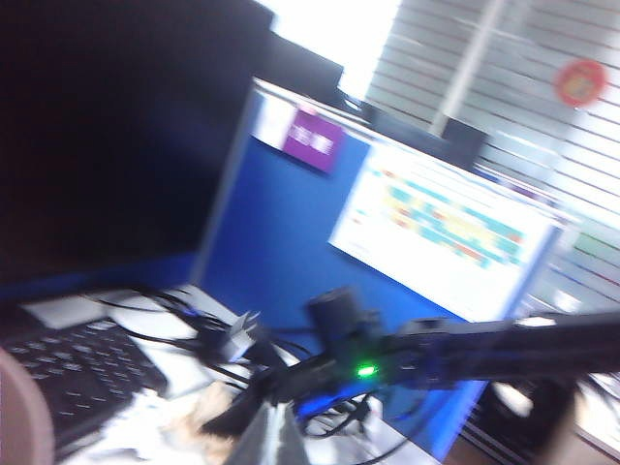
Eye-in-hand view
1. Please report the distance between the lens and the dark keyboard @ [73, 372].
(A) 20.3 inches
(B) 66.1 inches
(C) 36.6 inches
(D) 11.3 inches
A
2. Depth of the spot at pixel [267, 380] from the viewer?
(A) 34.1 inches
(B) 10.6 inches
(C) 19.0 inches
C
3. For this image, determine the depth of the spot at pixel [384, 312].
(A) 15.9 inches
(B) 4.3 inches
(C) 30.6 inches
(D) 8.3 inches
C
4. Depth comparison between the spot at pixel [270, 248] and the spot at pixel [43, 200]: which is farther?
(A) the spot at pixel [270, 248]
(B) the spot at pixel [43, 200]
A
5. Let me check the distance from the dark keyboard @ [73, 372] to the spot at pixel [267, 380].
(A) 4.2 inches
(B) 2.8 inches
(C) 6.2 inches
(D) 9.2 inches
D
